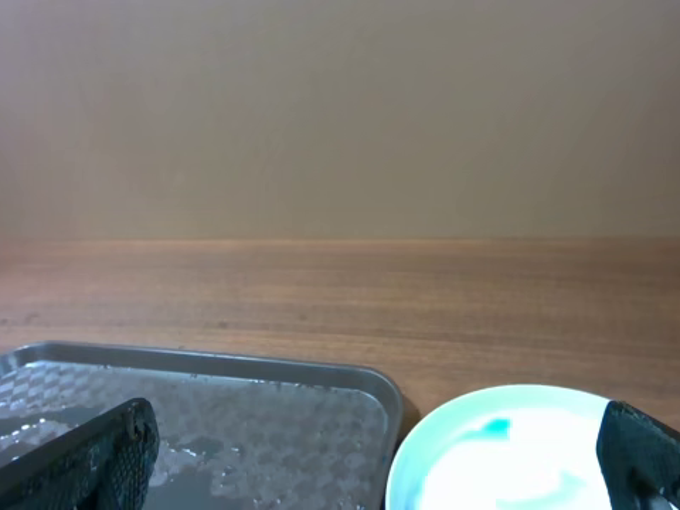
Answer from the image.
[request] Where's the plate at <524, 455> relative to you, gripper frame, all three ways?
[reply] 0.094 meters to the right, then 0.171 meters down, then 0.144 meters forward.
